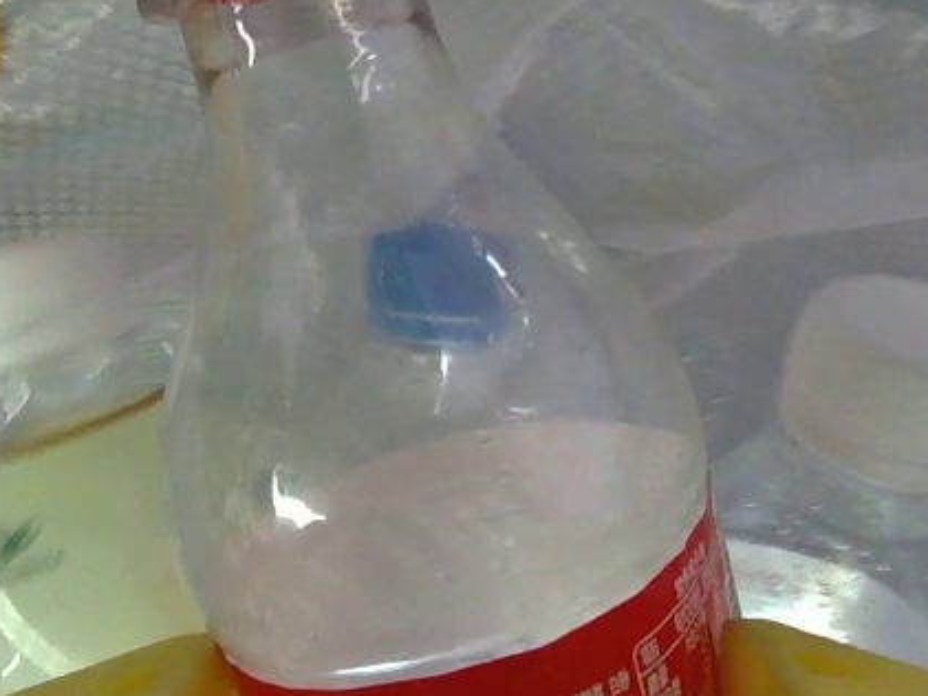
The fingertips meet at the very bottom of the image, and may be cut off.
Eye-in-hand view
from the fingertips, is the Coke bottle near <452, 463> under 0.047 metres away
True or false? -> True.
